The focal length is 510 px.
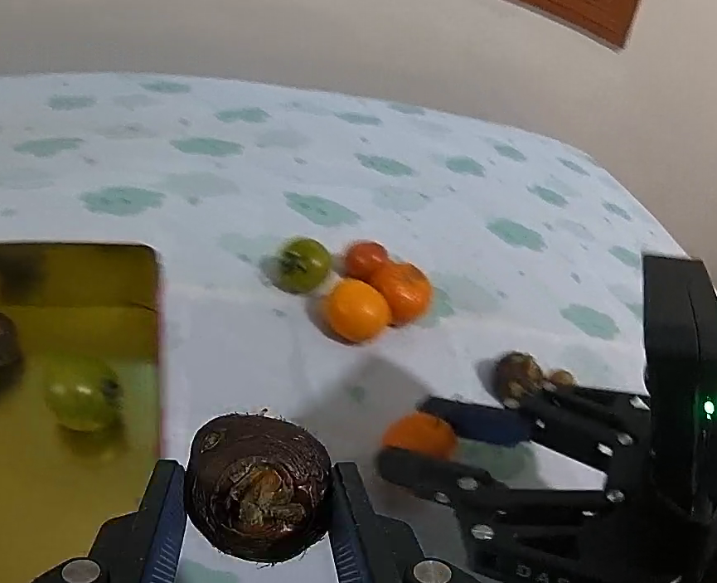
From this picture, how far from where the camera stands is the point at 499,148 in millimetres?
716

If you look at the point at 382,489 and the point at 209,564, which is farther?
the point at 382,489

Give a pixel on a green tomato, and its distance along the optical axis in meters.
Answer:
(82, 393), 0.202 meters

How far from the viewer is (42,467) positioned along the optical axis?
0.19 metres

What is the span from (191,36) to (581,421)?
829 millimetres

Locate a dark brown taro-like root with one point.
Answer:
(258, 487)

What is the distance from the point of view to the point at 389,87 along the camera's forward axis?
907 millimetres

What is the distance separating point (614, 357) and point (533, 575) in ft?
0.98

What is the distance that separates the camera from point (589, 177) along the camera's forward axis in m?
0.77

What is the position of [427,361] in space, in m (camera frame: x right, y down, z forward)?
(0.045, 0.044, 0.325)

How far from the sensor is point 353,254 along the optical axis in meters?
0.35

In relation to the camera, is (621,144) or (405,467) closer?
(405,467)

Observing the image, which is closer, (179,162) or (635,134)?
(179,162)

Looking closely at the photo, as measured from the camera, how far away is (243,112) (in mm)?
568

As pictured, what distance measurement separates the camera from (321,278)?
1.088ft

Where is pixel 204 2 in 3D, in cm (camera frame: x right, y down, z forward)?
(-23.2, -49.6, 73.5)

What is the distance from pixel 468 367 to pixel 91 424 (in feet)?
0.77

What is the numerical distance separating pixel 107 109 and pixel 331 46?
469 mm

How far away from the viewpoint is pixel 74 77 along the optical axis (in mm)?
569
